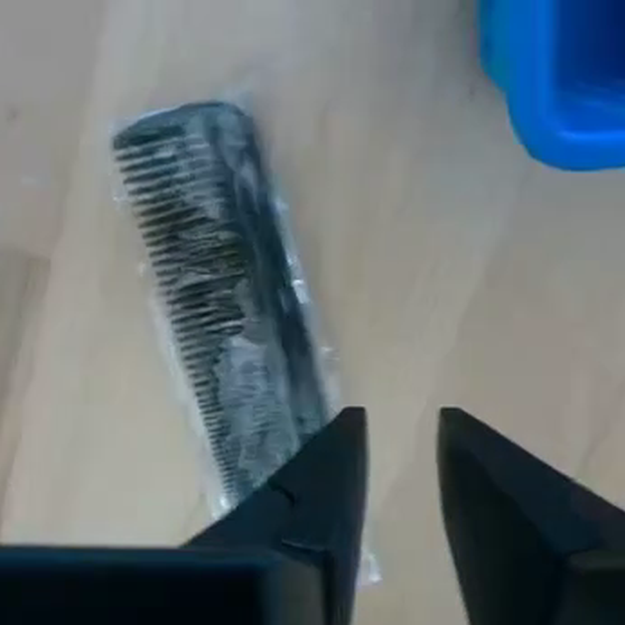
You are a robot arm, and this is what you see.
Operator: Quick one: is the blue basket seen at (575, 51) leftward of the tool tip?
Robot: no
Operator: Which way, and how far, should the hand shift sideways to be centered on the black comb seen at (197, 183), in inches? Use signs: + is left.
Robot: 1.7
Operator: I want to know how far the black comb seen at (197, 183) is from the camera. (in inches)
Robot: 5.0
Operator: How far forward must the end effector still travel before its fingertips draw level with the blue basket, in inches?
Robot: 1.4
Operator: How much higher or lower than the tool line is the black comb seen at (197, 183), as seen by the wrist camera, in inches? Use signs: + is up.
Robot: 1.7
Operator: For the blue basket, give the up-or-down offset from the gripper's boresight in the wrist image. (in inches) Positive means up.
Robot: 2.7
